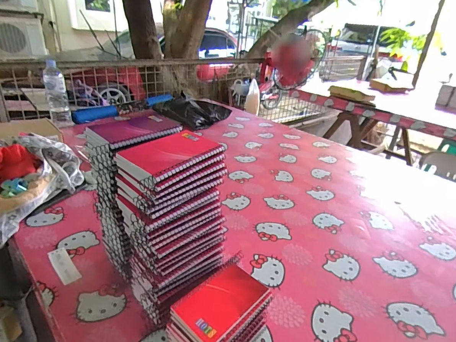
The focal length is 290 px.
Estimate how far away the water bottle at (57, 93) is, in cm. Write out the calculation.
Edges: (49, 58), (63, 127)
Actual span ~ 29.2 cm
Span in the image = sqrt((63 - 49)**2 + (127 - 58)**2) = 70 px
Distance = focal length * actual span / span in the image = 290 * 29.2 / 70 = 121.0 cm
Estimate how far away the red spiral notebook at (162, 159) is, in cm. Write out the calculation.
Edges: (129, 174), (220, 144)
Actual span ~ 13.9 cm
Span in the image = sqrt((220 - 129)**2 + (174 - 144)**2) = 96 px
Distance = focal length * actual span / span in the image = 290 * 13.9 / 96 = 42.0 cm
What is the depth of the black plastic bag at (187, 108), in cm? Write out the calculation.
Edges: (152, 107), (231, 111)
Actual span ~ 40.3 cm
Span in the image = sqrt((231 - 152)**2 + (111 - 107)**2) = 79 px
Distance = focal length * actual span / span in the image = 290 * 40.3 / 79 = 147.9 cm
